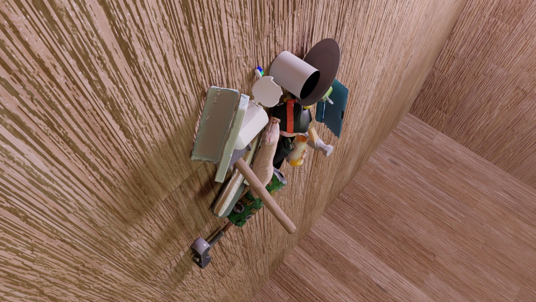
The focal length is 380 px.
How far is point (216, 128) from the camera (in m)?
0.766
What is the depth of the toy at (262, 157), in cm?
108.0
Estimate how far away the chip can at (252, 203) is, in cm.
123.8
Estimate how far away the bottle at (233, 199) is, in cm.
113.2
